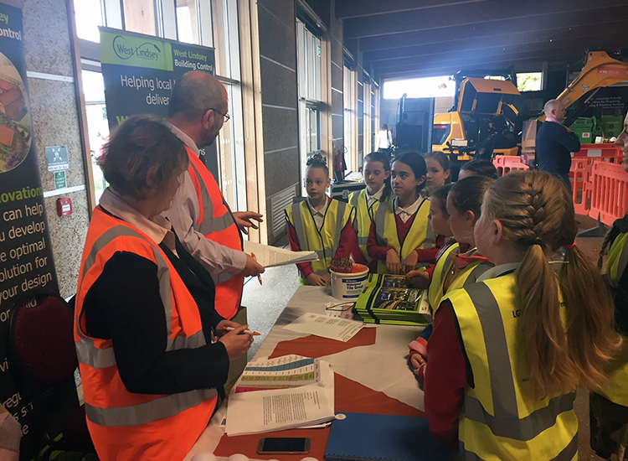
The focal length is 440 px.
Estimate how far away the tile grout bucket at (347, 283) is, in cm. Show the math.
Opposite edges: (330, 279), (367, 279)
Real size ~ 16.5 cm
Size in pixels = 367 - 330 = 37 px
Depth = focal length * real size / size in pixels = 440 * 16.5 / 37 = 196.2 cm
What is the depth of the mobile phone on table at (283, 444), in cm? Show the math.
Opposite edges: (257, 445), (310, 445)
Real size ~ 12.6 cm
Size in pixels = 310 - 257 = 53 px
Depth = focal length * real size / size in pixels = 440 * 12.6 / 53 = 104.6 cm
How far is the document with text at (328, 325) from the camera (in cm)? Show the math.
Opposite edges: (284, 328), (363, 324)
Real size ~ 31.5 cm
Size in pixels = sqrt((363 - 284)**2 + (328 - 324)**2) = 79 px
Depth = focal length * real size / size in pixels = 440 * 31.5 / 79 = 175.4 cm
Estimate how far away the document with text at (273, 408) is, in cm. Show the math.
Opposite edges: (226, 415), (334, 403)
Real size ~ 29.2 cm
Size in pixels = sqrt((334 - 226)**2 + (415 - 403)**2) = 109 px
Depth = focal length * real size / size in pixels = 440 * 29.2 / 109 = 117.9 cm
